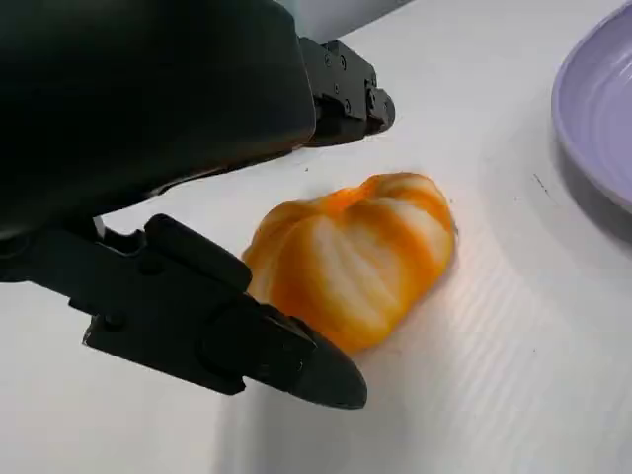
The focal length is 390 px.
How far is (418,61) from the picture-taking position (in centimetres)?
30.8

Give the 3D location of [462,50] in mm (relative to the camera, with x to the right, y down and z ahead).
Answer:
(106, -141, 289)

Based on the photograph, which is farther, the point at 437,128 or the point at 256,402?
the point at 437,128

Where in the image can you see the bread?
(351, 256)

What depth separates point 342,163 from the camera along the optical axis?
27.2 cm

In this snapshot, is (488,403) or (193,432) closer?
(488,403)

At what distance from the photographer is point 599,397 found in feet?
0.42

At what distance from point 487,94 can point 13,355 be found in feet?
1.39

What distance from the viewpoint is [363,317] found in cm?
14.9

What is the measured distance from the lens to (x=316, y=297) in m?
0.14

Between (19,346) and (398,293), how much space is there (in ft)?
1.14

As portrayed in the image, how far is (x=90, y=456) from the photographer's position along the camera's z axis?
0.721 feet

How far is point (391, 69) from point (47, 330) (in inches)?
14.26

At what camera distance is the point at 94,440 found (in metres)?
0.23

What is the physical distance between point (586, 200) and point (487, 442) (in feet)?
0.37

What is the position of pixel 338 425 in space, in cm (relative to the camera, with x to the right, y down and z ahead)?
(0.7, 7.9, 16.4)

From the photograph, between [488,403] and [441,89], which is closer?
[488,403]

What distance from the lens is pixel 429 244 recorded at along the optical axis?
162 mm
